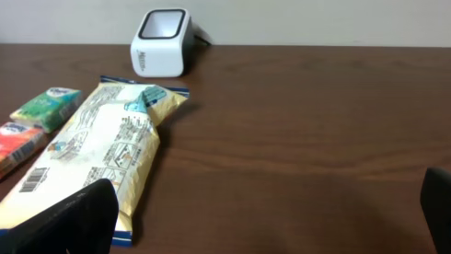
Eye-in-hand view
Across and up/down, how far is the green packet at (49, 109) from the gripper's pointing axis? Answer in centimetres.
Go 28.1 centimetres to the left and 10.9 centimetres down.
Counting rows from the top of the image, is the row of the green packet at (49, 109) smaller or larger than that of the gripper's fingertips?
The row number is smaller for the green packet at (49, 109).
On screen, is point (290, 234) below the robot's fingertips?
Yes.
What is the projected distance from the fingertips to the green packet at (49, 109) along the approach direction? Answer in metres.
Still 0.270 metres.
